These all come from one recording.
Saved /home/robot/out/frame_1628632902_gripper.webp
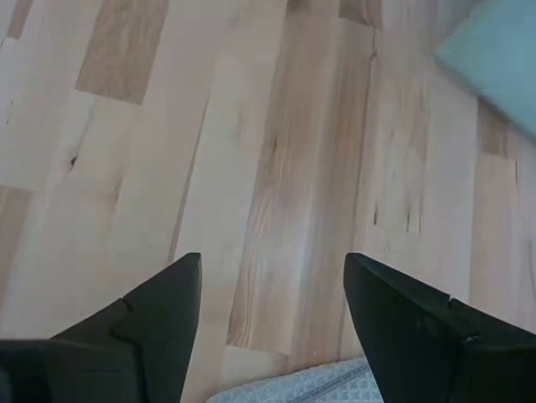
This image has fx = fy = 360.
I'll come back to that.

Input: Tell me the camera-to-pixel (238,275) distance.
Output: approx. 24.0 cm
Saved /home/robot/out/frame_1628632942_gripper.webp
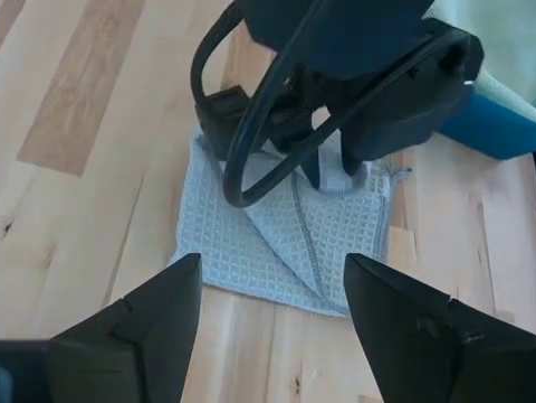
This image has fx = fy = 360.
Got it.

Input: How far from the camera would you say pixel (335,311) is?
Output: approx. 29.7 cm
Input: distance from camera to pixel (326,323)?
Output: approx. 29.3 cm
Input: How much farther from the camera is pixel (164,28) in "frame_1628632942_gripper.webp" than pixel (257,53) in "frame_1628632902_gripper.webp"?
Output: 6.1 cm
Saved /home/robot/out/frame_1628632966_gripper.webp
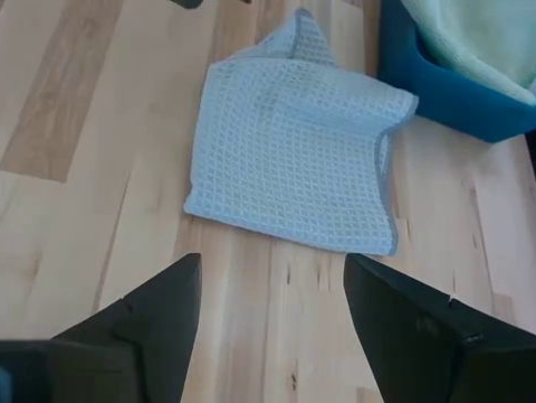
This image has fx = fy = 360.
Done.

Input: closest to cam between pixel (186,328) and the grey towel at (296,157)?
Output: pixel (186,328)
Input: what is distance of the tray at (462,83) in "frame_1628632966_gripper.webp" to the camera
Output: approx. 35.9 cm
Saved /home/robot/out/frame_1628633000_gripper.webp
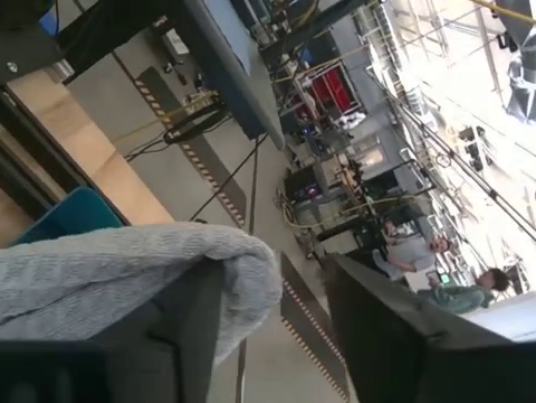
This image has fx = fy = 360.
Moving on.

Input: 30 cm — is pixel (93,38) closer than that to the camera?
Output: no
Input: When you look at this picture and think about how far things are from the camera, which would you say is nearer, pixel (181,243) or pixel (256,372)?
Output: pixel (181,243)
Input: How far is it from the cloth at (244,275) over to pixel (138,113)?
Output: approx. 236.0 cm
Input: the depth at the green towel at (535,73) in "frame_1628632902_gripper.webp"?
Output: approx. 29.0 cm
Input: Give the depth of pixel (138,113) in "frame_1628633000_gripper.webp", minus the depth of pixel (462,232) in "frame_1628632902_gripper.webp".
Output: 195.1 cm
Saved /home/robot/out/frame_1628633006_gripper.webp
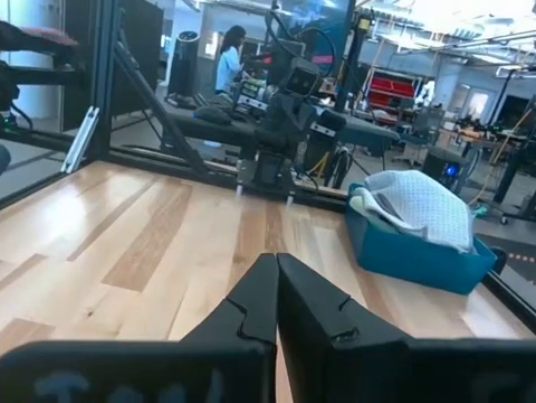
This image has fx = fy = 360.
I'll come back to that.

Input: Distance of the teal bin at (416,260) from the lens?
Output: approx. 53.3 cm
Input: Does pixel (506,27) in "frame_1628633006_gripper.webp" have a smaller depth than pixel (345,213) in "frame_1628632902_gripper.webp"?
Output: no
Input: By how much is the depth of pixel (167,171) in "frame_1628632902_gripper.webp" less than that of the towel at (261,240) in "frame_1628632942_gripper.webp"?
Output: 5.4 cm
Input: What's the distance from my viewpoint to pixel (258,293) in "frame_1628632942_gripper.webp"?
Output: approx. 27.7 cm
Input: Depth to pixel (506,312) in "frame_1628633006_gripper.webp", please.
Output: approx. 52.8 cm
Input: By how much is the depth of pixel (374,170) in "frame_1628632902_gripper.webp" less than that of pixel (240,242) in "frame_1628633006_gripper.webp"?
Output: 26.0 cm
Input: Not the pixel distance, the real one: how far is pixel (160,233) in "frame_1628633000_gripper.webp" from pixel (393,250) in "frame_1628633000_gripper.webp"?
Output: approx. 475.5 cm
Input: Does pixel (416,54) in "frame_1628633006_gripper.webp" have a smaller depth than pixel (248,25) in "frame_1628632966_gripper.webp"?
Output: no
